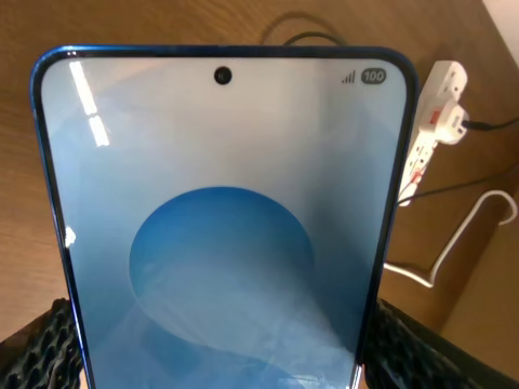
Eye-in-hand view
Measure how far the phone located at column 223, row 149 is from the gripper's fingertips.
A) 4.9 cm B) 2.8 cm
A
